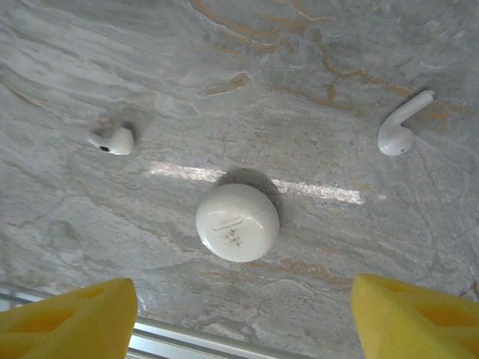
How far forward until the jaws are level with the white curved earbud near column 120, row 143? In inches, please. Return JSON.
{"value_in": 3.7}
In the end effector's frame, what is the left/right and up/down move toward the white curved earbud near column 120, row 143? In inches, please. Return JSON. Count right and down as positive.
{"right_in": -2.8, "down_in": -0.6}
